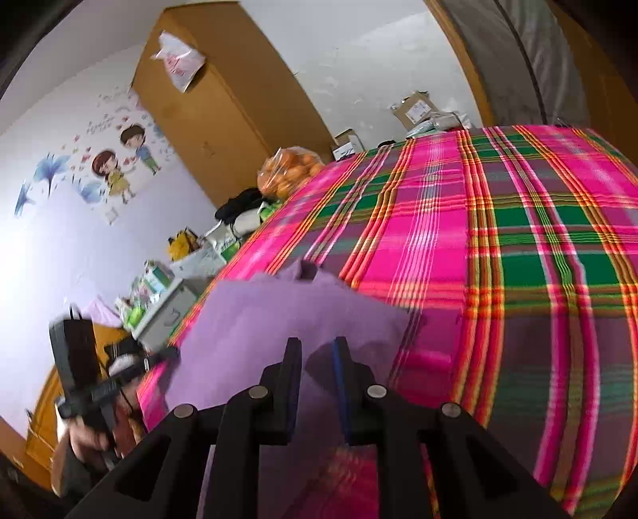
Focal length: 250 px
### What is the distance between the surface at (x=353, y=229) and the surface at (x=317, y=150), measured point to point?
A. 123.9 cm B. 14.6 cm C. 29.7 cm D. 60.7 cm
A. 123.9 cm

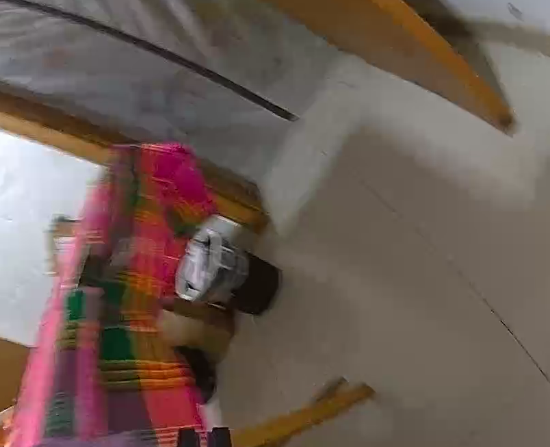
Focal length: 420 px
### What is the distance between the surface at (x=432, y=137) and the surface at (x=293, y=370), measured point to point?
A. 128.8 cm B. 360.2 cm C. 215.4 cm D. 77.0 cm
D. 77.0 cm

